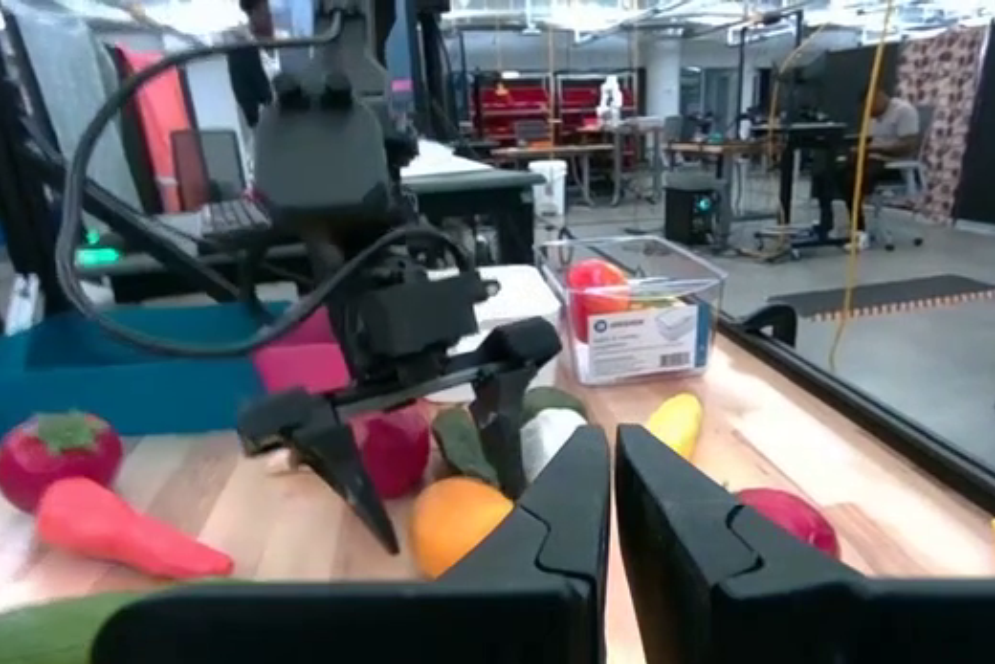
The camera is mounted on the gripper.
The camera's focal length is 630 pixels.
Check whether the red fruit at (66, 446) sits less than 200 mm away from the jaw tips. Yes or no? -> no
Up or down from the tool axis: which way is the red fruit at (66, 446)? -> down
